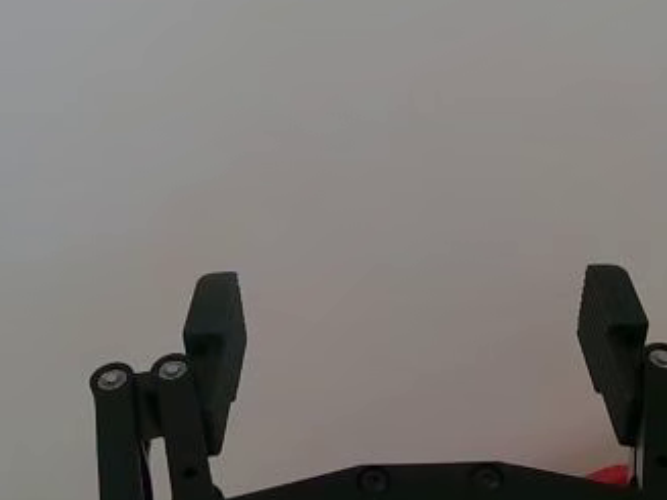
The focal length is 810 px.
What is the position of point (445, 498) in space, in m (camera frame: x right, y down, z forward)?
(0.016, 0.036, 0.118)

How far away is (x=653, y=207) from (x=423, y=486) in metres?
0.378

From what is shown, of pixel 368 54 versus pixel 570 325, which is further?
pixel 570 325

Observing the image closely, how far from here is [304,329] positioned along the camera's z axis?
1.288 ft

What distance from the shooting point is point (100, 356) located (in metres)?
0.357

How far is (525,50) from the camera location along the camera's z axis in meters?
0.384

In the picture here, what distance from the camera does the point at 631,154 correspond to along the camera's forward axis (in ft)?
1.417

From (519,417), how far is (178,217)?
0.778 feet

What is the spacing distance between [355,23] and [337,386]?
17.9cm

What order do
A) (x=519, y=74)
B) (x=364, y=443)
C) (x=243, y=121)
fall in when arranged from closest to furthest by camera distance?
(x=243, y=121)
(x=519, y=74)
(x=364, y=443)

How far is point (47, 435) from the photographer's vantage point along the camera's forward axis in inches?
14.10

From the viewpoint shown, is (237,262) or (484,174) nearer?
(237,262)

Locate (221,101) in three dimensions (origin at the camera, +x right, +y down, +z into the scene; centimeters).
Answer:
(-4.7, -6.3, 33.9)

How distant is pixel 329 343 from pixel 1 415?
14.8cm

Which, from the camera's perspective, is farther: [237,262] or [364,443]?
[364,443]

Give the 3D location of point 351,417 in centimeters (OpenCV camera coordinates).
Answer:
(1.0, 8.5, 41.9)

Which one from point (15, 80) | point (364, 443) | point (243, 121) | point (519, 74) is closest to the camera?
point (15, 80)

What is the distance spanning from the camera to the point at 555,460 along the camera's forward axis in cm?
48.8

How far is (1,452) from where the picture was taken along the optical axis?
35.2 centimetres

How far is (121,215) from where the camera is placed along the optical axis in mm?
341

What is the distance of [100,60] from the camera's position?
0.316 meters

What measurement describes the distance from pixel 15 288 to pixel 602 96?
297mm

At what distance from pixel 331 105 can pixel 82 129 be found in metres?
0.106
